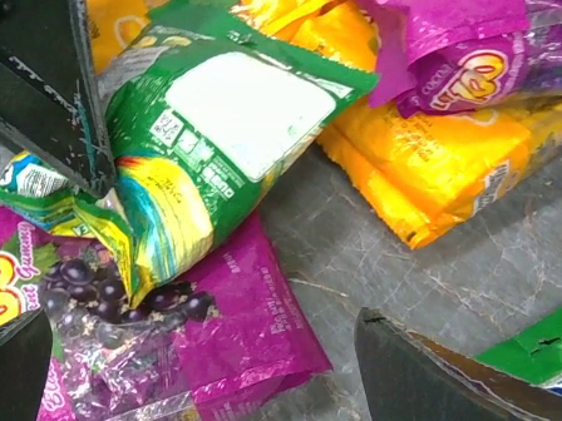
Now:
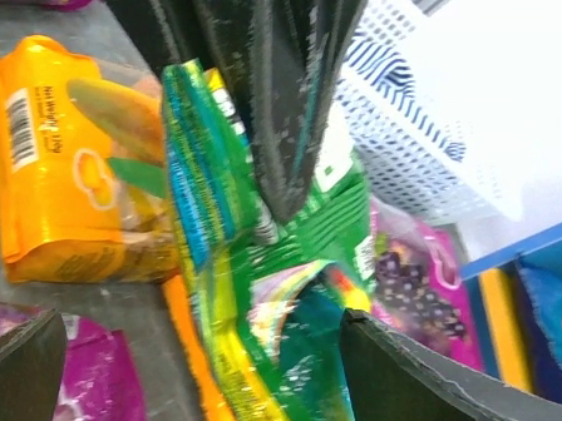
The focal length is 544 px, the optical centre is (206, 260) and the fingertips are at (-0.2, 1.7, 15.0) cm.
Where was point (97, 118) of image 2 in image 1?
out of view
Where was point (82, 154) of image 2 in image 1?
[121, 24]
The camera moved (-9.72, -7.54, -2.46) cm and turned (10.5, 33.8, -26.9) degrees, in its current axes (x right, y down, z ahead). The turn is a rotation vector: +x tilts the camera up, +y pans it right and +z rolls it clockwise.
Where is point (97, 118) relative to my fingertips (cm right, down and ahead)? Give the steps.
Same point in image 1: out of view, so can't triangulate
Depth: about 30.6 cm
Right of the camera = (x - centre x) * depth / focal length = (97 - 206) * 30.6 / 544 = -6.1 cm
Down from the camera = (y - centre y) * depth / focal length = (118 - 260) * 30.6 / 544 = -8.0 cm
From the fingertips = (right, down, depth) - fingertips = (-6.1, -8.0, 30.6) - (-0.2, 1.7, 15.0) = (-5.9, -9.7, 15.6) cm
Between the fingers? no
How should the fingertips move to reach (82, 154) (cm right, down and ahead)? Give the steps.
Same point in image 1: (121, 24)
Lens distortion: small
Without the rotation = (121, 24) rotated by (-10.5, -33.8, 26.9) degrees = (-123, -4)
Shift in x = -123 - 82 = -205 px
Pixels from centre = -123 - 206 = -329 px
Depth = (focal length * move right - pixels from centre * move ahead) / shift = (544 * (-9.72) - (-329) * (-2.46)) / (-205) = (-5287.68 - 809.34) / (-205) = -6097.02 / (-205) = 29.7 cm
Right of the camera = (x - centre x) * depth / focal length = (82 - 206) * 29.7 / 544 = -6.8 cm
Down from the camera = (y - centre y) * depth / focal length = (154 - 260) * 29.7 / 544 = -5.8 cm
From the fingertips = (right, down, depth) - fingertips = (-6.8, -5.8, 29.7) - (-0.2, 1.7, 15.0) = (-6.6, -7.5, 14.7) cm
Between the fingers? no
